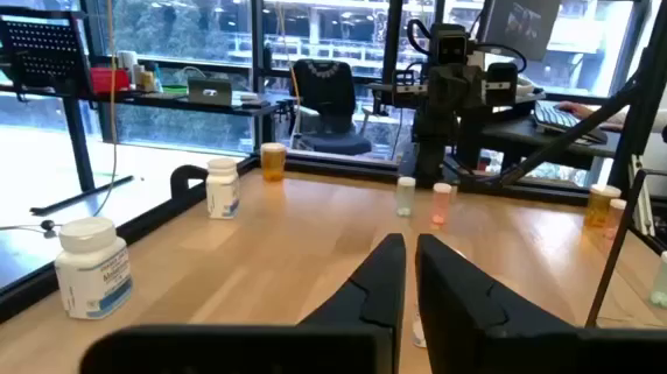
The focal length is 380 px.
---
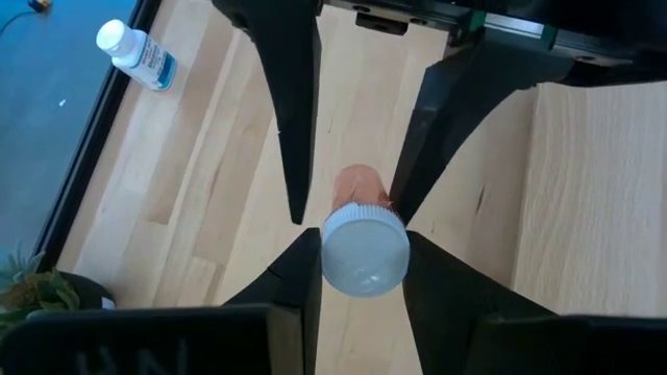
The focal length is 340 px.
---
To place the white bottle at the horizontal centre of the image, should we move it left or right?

Right.

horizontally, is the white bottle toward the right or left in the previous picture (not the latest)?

Left.

